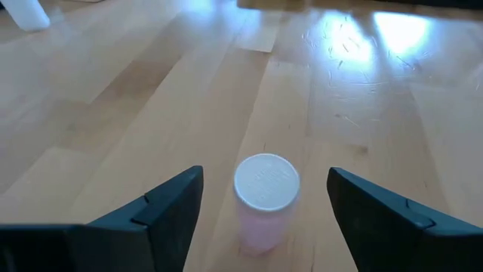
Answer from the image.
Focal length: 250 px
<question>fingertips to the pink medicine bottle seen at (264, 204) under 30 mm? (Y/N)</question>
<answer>Y</answer>
